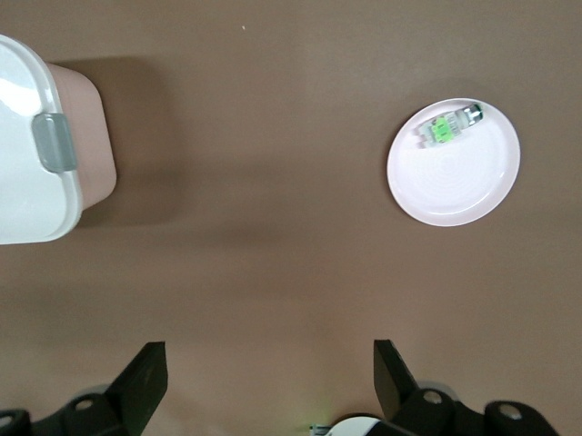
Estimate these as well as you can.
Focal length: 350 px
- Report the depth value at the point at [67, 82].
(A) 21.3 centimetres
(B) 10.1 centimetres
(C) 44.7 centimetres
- C
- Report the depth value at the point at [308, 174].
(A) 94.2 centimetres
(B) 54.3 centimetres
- B
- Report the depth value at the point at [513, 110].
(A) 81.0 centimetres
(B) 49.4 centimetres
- B
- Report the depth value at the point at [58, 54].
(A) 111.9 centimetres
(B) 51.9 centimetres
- B
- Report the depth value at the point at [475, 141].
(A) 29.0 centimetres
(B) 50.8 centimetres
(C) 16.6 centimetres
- B
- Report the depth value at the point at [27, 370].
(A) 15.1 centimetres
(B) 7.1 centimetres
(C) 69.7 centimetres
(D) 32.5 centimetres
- C
